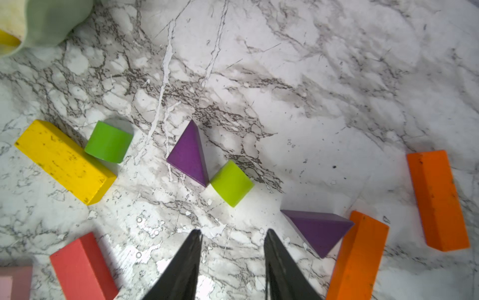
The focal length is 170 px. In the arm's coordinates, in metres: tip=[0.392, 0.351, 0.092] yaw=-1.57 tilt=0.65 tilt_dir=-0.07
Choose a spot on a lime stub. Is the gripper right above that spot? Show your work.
Lime stub: pixel (231, 183)
Where the gripper would land: (230, 214)
Offset right in the image ≈ -0.001 m
Offset up in the image ≈ 0.029 m
Image right, in the arm's axes = (cos(yaw), sin(yaw)) = (cos(-1.57), sin(-1.57)) = (0.001, -1.000)
Image up, in the arm's axes = (-sin(yaw), cos(yaw)) = (1.000, 0.001)
Move = offset right × image right + offset up × image up = -0.001 × (0.001, -1.000) + 0.029 × (1.000, 0.001) = (0.029, 0.001) m
Goal = tip + move = (0.392, 0.351) + (0.029, 0.001) = (0.421, 0.352) m
Distance to move = √(0.029² + 0.001²) = 0.029 m
Lined up (within 0.02 m)? 0.029 ≥ 0.02, so no
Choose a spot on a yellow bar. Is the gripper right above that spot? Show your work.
Yellow bar: pixel (64, 161)
Where the gripper would land: (230, 214)
Offset right in the image ≈ -0.156 m
Offset up in the image ≈ 0.046 m
Image right, in the arm's axes = (cos(yaw), sin(yaw)) = (cos(-1.57), sin(-1.57)) = (0.001, -1.000)
Image up, in the arm's axes = (-sin(yaw), cos(yaw)) = (1.000, 0.001)
Move = offset right × image right + offset up × image up = -0.156 × (0.001, -1.000) + 0.046 × (1.000, 0.001) = (0.046, 0.156) m
Goal = tip + move = (0.392, 0.351) + (0.046, 0.156) = (0.438, 0.507) m
Distance to move = √(0.046² + 0.156²) = 0.163 m
Lined up (within 0.02 m)? 0.163 ≥ 0.02, so no
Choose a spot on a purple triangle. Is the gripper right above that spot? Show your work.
Purple triangle: pixel (318, 231)
Where the gripper would land: (230, 214)
Offset right in the image ≈ 0.074 m
Offset up in the image ≈ -0.007 m
Image right, in the arm's axes = (cos(yaw), sin(yaw)) = (cos(-1.57), sin(-1.57)) = (0.001, -1.000)
Image up, in the arm's axes = (-sin(yaw), cos(yaw)) = (1.000, 0.001)
Move = offset right × image right + offset up × image up = 0.074 × (0.001, -1.000) + (-0.007) × (1.000, 0.001) = (-0.007, -0.074) m
Goal = tip + move = (0.392, 0.351) + (-0.007, -0.074) = (0.385, 0.277) m
Distance to move = √((-0.007)² + (-0.074)²) = 0.074 m
Lined up (within 0.02 m)? 0.074 ≥ 0.02, so no
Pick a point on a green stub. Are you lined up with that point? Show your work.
Green stub: pixel (108, 145)
Where the gripper would land: (230, 214)
Offset right in the image ≈ -0.118 m
Offset up in the image ≈ 0.061 m
Image right, in the arm's axes = (cos(yaw), sin(yaw)) = (cos(-1.57), sin(-1.57)) = (0.001, -1.000)
Image up, in the arm's axes = (-sin(yaw), cos(yaw)) = (1.000, 0.001)
Move = offset right × image right + offset up × image up = -0.118 × (0.001, -1.000) + 0.061 × (1.000, 0.001) = (0.061, 0.118) m
Goal = tip + move = (0.392, 0.351) + (0.061, 0.118) = (0.453, 0.469) m
Distance to move = √(0.061² + 0.118²) = 0.133 m
Lined up (within 0.02 m)? 0.133 ≥ 0.02, so no
